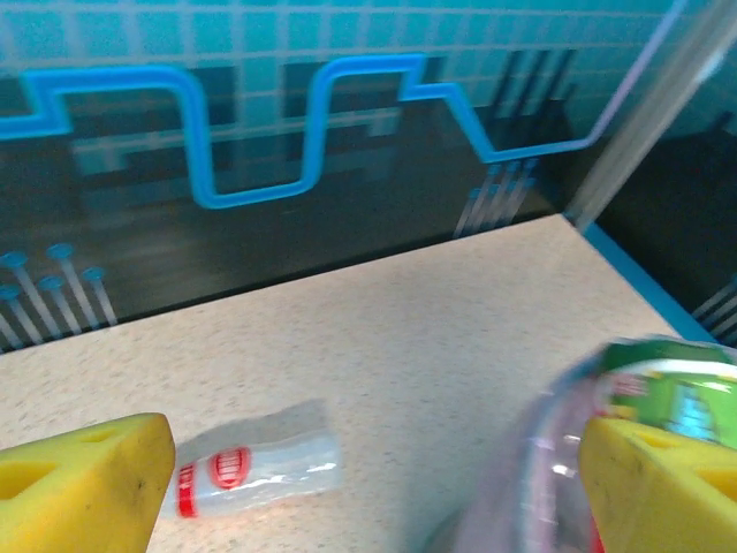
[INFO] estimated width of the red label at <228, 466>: 35 millimeters
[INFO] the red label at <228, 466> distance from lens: 392 millimeters
